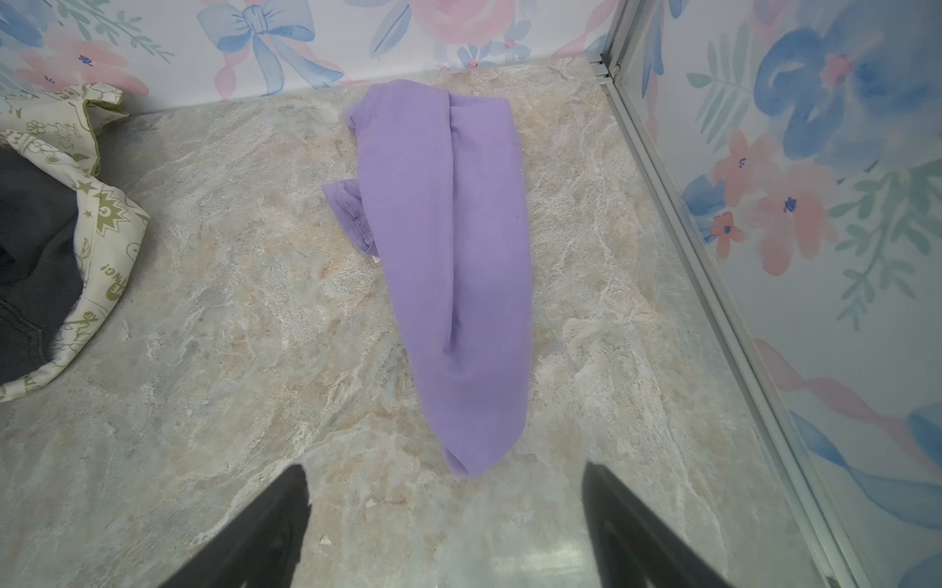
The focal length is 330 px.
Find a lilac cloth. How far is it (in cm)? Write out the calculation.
Location: (439, 190)
Endpoints: (415, 82), (447, 457)
Size in the image = √((447 − 415)² + (457 − 82)²) = 376 px
Physical size ≈ 39.3 cm
Distance = focal length × physical size / size in the image = 330 × 39.3 / 376 = 34.5 cm
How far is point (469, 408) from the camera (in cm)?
25.4
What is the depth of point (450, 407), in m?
0.255
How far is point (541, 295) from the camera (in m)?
0.340
